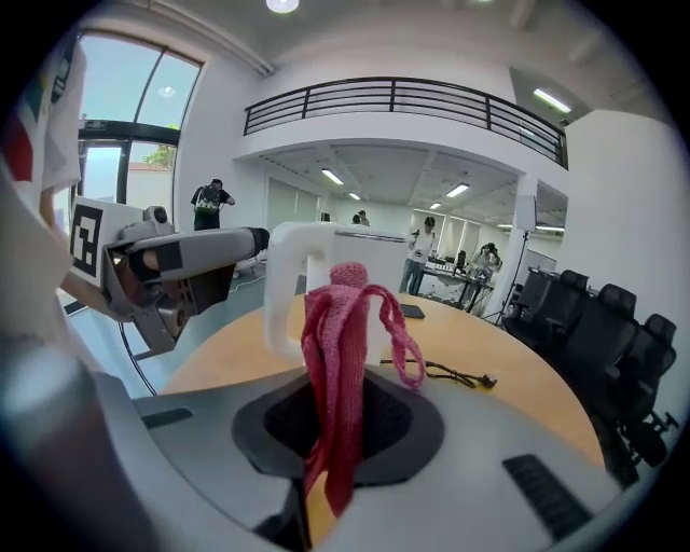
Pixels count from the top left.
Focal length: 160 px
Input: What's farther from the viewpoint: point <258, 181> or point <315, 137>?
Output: point <258, 181>
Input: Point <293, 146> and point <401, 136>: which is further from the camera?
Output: point <293, 146>
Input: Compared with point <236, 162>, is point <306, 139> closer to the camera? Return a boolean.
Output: true
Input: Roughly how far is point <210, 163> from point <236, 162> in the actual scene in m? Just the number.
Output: 0.63
